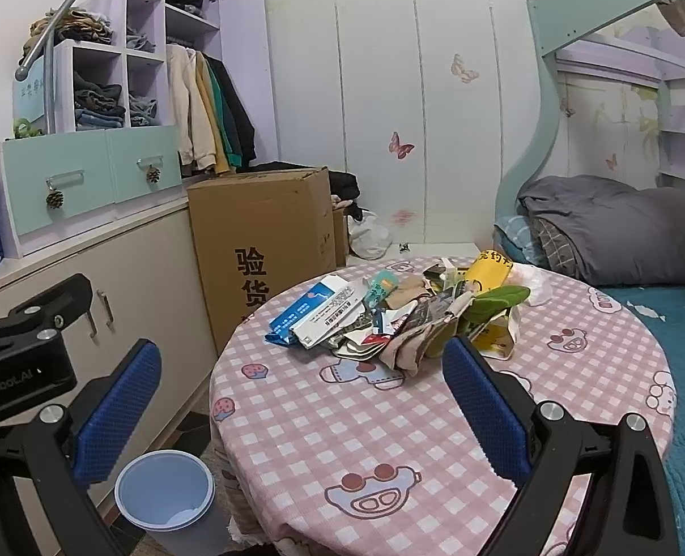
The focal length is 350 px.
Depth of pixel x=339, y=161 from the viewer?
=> 167.0 centimetres
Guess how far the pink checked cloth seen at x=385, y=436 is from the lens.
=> 27.2 centimetres
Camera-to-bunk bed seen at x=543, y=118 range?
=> 140.1 centimetres
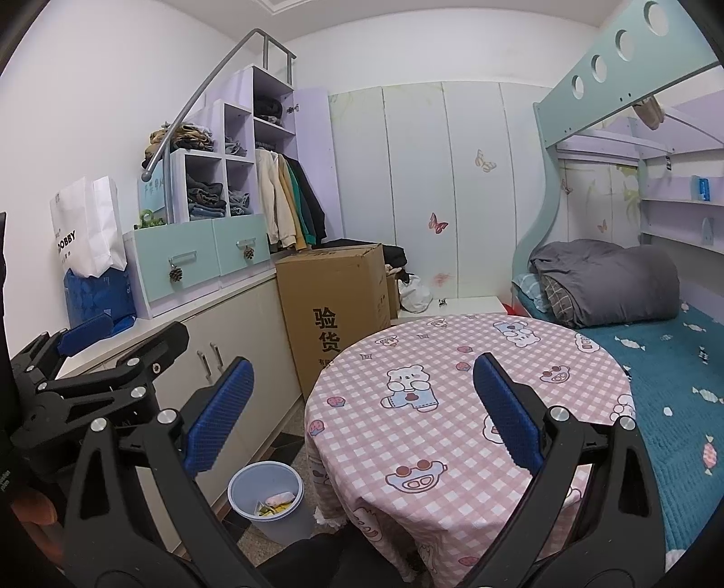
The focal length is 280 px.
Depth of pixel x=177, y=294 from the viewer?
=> 83.0 centimetres
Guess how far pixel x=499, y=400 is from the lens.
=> 8.5 centimetres
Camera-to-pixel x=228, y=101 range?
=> 103.7 centimetres
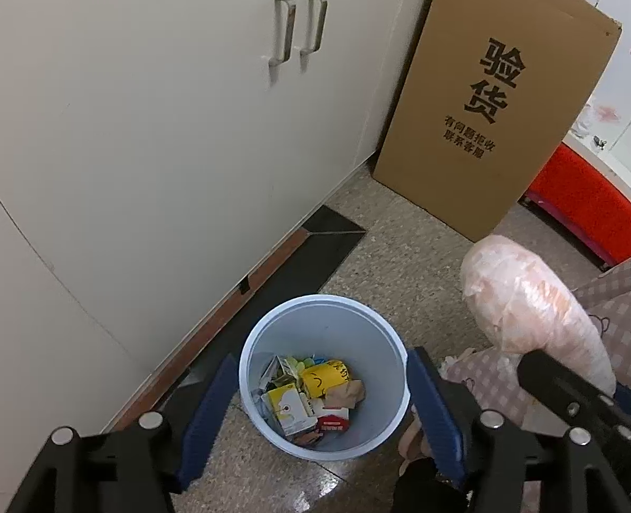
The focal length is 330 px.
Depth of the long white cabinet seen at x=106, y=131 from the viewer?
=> 23.0 centimetres
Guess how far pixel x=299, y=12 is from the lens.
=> 33.6 centimetres
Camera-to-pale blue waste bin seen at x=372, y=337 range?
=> 50.7 centimetres
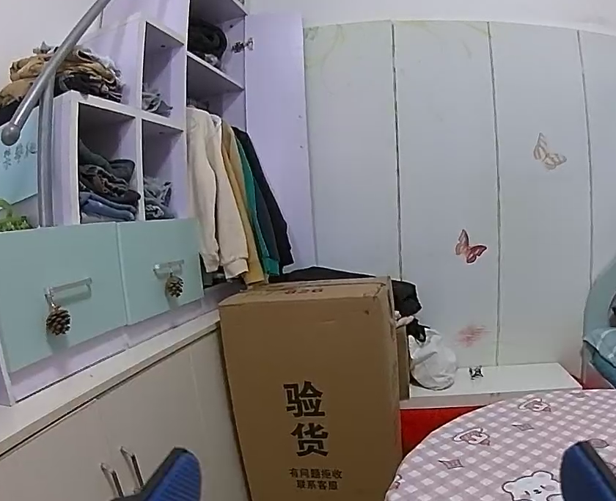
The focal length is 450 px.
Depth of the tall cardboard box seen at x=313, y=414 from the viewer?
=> 114.2 centimetres
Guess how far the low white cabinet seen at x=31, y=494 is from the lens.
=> 51.6 centimetres
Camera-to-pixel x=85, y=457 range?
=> 65.7 centimetres
